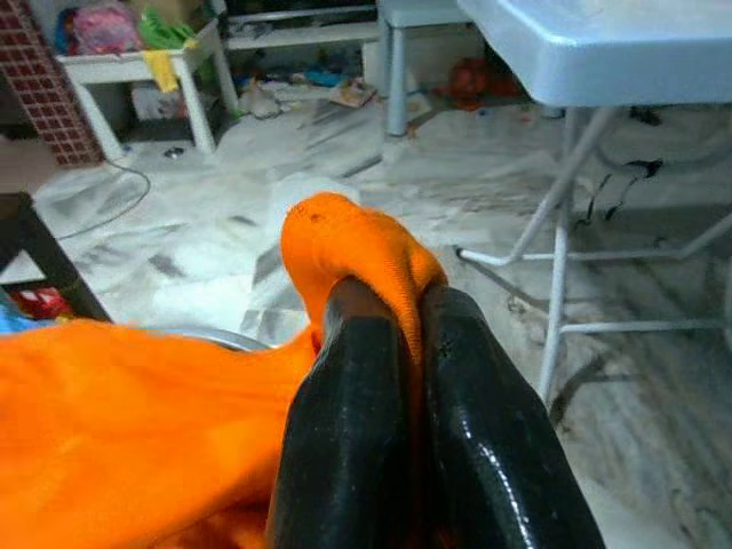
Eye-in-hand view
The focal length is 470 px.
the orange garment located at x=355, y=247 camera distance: 9 cm
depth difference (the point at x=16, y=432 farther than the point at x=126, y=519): 3 cm
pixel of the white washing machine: no white washing machine in view
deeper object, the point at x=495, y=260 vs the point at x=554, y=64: the point at x=495, y=260
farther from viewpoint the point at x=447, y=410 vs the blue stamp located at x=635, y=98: no blue stamp in view
